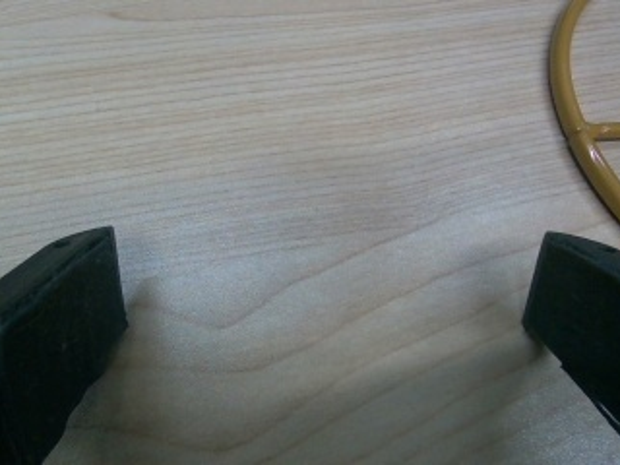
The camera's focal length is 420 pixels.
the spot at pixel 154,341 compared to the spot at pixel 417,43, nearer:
the spot at pixel 154,341
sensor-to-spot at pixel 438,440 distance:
10.8 centimetres
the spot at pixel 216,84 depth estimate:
14.5 centimetres
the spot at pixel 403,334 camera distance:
11.7 centimetres
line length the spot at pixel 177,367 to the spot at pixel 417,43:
14.1 centimetres
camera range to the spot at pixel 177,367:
10.8 centimetres
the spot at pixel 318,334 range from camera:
11.5 centimetres
